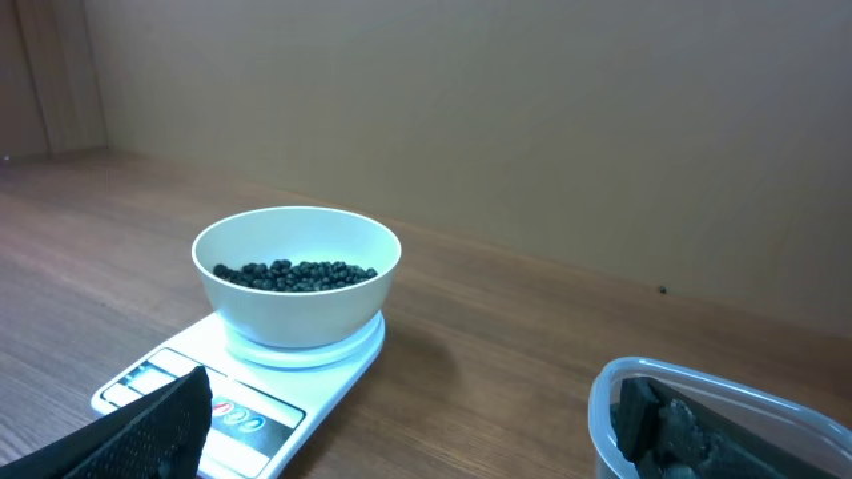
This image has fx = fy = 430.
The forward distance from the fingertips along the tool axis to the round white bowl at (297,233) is 0.324 meters.
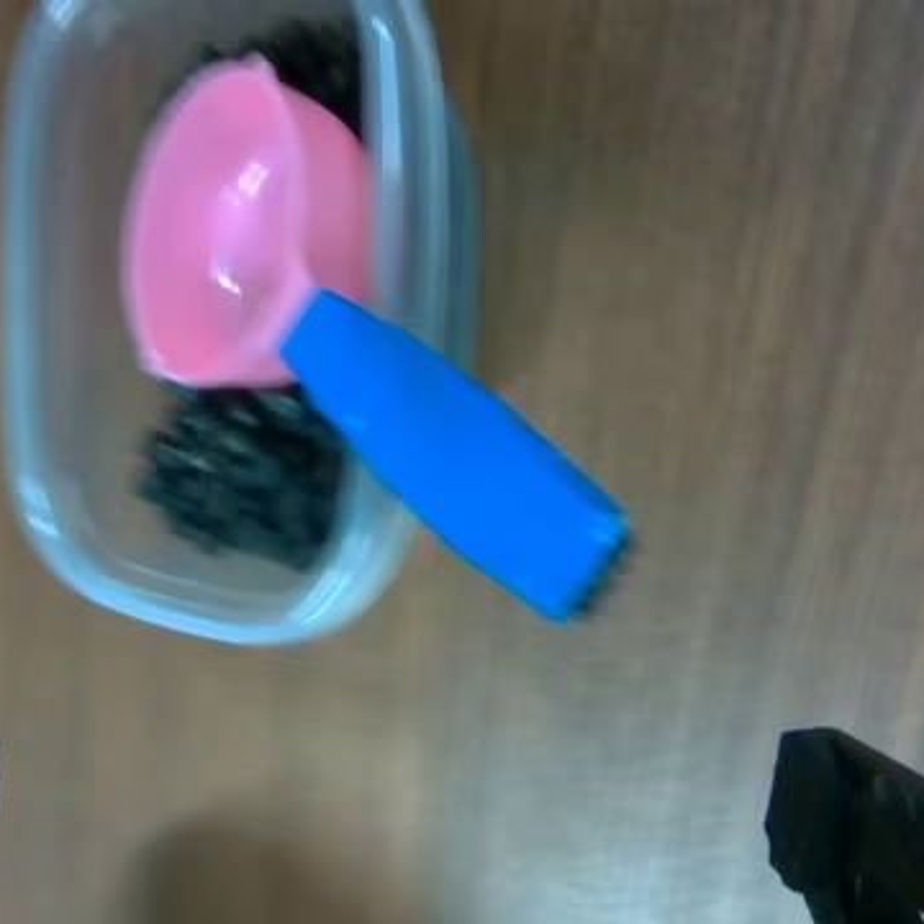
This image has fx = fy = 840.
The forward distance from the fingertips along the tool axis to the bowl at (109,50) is 0.160 meters.
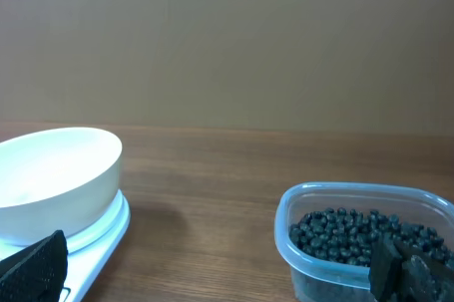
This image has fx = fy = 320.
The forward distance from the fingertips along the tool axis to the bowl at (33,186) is 0.257 meters.
